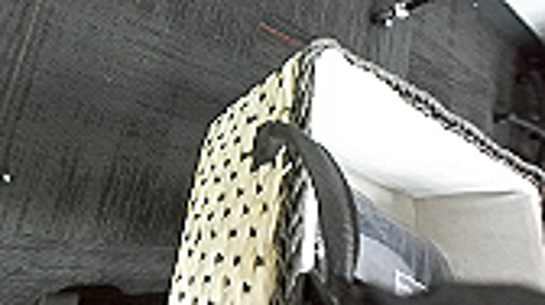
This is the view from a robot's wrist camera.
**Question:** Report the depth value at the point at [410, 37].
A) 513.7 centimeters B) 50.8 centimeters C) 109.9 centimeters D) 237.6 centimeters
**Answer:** C

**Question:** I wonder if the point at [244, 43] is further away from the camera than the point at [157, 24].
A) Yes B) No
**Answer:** A

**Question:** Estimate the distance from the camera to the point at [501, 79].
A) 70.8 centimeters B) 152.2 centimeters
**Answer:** B

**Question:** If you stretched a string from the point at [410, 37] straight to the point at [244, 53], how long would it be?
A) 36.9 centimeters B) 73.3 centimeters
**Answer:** B

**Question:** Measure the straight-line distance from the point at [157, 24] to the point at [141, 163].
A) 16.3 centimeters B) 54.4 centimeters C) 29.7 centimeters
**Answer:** C

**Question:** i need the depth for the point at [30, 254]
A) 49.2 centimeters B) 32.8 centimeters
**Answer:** A

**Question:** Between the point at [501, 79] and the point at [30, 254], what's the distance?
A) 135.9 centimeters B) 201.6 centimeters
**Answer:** B

